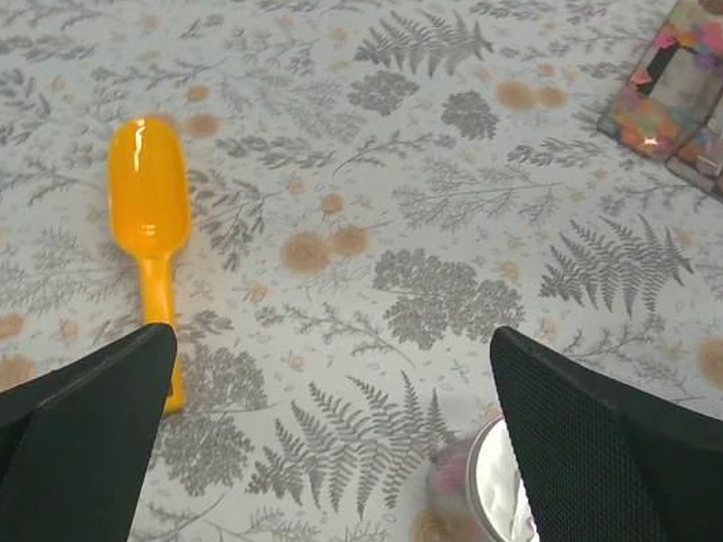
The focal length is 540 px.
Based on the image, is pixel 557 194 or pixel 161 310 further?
pixel 557 194

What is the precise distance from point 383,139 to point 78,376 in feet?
1.46

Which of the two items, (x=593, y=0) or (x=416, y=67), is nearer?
(x=416, y=67)

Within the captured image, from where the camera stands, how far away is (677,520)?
71 millimetres

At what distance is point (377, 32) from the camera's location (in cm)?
57.5

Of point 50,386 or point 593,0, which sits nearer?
point 50,386

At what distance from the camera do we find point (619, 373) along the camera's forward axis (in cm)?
44.9

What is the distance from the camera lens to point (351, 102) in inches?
20.79

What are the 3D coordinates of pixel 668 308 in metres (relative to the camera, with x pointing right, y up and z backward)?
(0.270, -0.033, -0.483)

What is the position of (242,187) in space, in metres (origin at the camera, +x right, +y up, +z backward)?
(-0.105, 0.074, -0.469)

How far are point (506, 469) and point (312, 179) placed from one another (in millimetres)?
292

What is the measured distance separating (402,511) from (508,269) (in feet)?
0.72

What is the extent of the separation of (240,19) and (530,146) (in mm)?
323

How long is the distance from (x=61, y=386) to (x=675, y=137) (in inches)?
24.16

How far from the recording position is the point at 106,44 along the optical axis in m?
0.52

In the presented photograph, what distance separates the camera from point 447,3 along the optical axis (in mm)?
609

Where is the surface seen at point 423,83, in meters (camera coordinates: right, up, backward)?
(0.063, 0.191, -0.553)

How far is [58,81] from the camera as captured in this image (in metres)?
0.49

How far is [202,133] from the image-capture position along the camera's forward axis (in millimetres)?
487

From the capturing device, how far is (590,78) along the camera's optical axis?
591 millimetres

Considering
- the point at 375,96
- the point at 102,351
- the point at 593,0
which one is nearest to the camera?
the point at 102,351

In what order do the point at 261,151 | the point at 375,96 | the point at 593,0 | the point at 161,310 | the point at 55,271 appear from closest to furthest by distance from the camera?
1. the point at 161,310
2. the point at 55,271
3. the point at 261,151
4. the point at 375,96
5. the point at 593,0

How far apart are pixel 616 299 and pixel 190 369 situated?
0.36m
